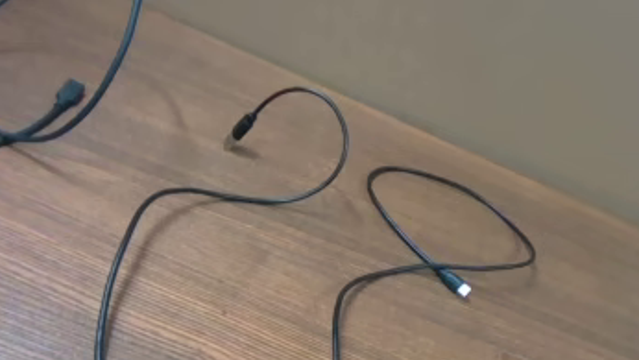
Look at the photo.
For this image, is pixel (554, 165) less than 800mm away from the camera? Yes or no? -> Yes
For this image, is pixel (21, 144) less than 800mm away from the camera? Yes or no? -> Yes
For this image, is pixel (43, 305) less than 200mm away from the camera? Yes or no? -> No
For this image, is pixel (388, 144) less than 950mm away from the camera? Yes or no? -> Yes
